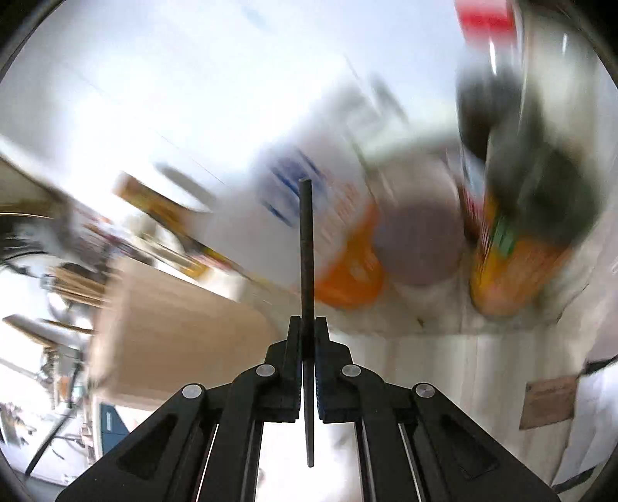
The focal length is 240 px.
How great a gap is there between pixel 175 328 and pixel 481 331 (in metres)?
0.293

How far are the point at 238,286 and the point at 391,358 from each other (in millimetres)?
268

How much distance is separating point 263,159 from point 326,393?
4.91 inches

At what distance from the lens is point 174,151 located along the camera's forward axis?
18.7 centimetres

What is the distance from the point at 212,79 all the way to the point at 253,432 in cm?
19.4

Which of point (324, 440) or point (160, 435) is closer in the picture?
point (160, 435)

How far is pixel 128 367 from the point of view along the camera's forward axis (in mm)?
133

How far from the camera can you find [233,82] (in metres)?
0.122

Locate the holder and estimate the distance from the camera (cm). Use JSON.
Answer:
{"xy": [174, 328], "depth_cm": 18.3}

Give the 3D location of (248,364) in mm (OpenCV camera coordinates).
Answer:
(-65, 107, 234)

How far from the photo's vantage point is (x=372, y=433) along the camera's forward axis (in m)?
0.050

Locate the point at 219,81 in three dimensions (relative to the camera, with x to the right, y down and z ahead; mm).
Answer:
(-62, -127, 120)

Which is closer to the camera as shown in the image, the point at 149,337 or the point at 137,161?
the point at 149,337

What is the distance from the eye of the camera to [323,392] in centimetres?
7.1

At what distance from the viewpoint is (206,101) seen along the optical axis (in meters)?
0.136

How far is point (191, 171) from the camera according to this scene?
21.6 centimetres

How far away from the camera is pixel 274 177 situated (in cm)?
13.0

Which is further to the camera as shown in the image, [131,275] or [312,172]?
[131,275]
